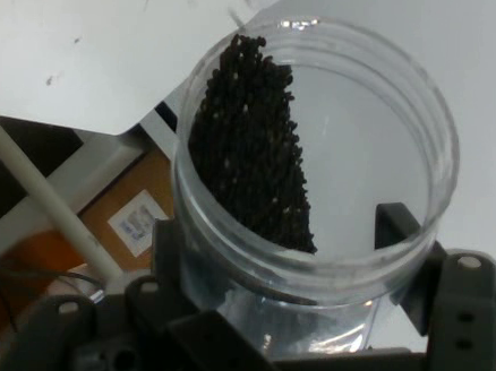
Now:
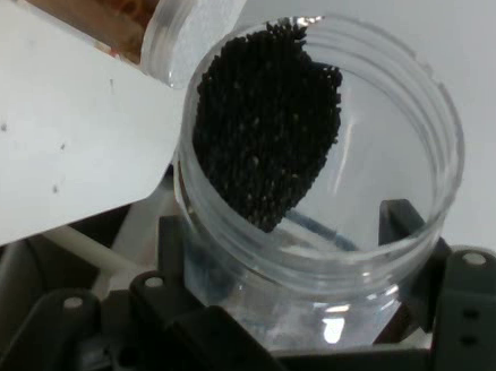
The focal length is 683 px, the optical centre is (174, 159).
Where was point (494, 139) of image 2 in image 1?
[450, 209]
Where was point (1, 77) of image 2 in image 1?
out of view
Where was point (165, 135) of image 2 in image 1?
[162, 80]
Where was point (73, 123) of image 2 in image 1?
[95, 21]
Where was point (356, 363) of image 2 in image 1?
on the gripper
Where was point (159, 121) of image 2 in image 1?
[163, 63]
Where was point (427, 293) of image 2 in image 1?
on the gripper
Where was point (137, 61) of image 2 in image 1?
out of view
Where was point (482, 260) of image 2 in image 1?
on the gripper
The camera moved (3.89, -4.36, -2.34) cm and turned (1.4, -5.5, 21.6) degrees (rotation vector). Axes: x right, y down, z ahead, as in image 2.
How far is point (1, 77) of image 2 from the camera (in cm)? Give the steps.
Match in image 1: out of view, so can't triangulate
Estimated depth ≈ 43.1 cm
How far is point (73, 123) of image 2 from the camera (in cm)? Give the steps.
Match in image 1: (95, 21)
Lens distortion: small
Corrected for the turn = (95, 21) rotated by (-1.4, 5.5, -21.6) degrees = (118, 65)
Parallax in y = 65 − 123 = -58 px
Pixels from centre = 65 − 159 = -94 px
Depth = (focal length × move down − pixels from centre × move ahead) ÷ parallax = (683 × (-4.36) − (-94) × (-2.34)) ÷ (-58) = (-2977.88 − 219.96) ÷ (-58) = -3197.84 ÷ (-58) = 55.1 cm
